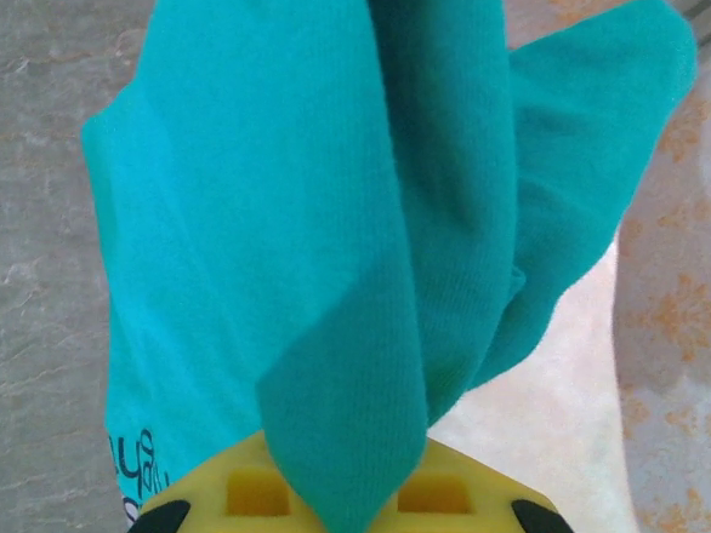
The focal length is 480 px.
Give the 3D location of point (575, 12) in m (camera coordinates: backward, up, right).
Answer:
(-0.344, 0.184, 0.160)

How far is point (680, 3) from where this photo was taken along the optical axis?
0.323 metres

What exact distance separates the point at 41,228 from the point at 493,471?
0.286m

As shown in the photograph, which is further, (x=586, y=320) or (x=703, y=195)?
(x=703, y=195)

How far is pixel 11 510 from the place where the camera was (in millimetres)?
243

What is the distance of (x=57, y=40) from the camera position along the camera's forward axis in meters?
0.286

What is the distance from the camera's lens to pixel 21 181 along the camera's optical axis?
0.882ft

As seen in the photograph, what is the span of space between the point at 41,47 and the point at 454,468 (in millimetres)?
337

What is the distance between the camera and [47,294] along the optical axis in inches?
10.36

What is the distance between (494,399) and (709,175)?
22.8 centimetres

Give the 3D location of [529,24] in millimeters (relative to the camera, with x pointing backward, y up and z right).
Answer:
(-359, 183, 132)

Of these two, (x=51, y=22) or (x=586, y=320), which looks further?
(x=51, y=22)

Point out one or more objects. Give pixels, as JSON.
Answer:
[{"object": "teal shirt", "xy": [318, 224]}]

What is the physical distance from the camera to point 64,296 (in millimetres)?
265

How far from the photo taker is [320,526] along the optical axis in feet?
0.190

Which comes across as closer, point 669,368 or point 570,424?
point 570,424

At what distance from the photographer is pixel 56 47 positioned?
285mm

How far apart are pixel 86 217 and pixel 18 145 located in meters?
0.057
